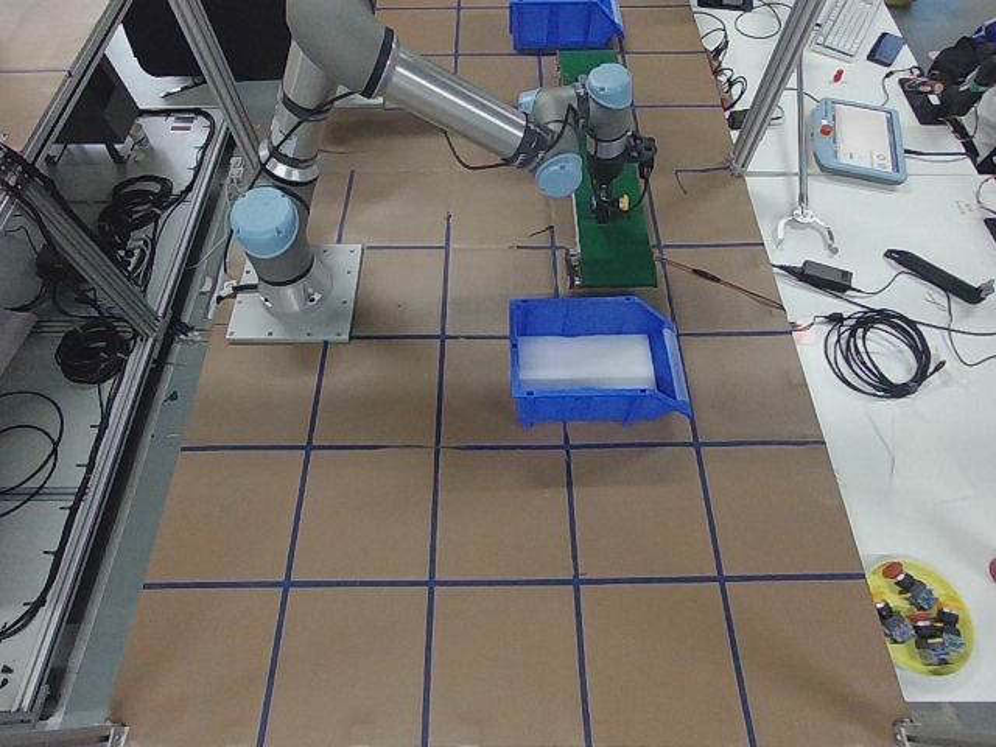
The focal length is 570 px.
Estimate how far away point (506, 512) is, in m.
1.001
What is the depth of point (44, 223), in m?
1.499
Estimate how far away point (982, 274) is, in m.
1.339
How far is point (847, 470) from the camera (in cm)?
111.2
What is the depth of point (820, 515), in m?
0.989
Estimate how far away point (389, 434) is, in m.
1.077
